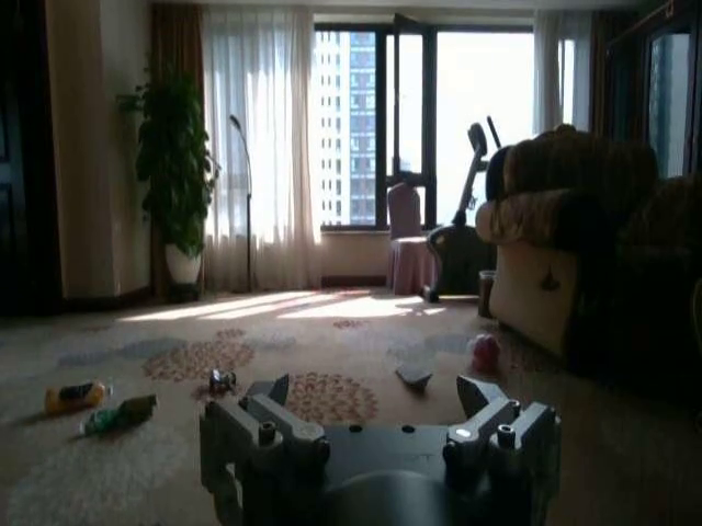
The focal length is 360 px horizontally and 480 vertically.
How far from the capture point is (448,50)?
14.029 ft

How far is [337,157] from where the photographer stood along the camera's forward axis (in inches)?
167.88

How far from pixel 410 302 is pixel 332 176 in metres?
1.645

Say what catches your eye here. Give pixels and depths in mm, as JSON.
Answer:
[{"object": "white scrap", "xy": [415, 378], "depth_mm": 1563}, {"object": "green packet", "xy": [121, 412], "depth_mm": 1290}, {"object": "yellow-orange packet", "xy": [75, 396], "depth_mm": 1410}]

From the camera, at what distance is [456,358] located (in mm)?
1921

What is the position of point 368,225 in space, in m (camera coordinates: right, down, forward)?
(0.146, -0.387, 4.332)

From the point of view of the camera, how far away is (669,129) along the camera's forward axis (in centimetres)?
341.6

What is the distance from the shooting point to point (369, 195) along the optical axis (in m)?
4.313

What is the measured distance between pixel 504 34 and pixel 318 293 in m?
3.220

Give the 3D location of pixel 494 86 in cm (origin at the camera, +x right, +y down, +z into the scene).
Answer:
(166.9, -164.9, 429.8)

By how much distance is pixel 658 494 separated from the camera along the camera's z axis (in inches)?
37.35

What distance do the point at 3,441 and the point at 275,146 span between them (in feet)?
10.376

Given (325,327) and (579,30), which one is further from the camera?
(579,30)

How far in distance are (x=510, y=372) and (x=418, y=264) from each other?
1.983 m

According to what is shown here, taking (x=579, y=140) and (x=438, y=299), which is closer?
(x=579, y=140)

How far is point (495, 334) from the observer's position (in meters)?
2.310

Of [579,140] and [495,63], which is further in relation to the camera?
[495,63]

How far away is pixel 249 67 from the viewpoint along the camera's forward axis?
3.958 meters
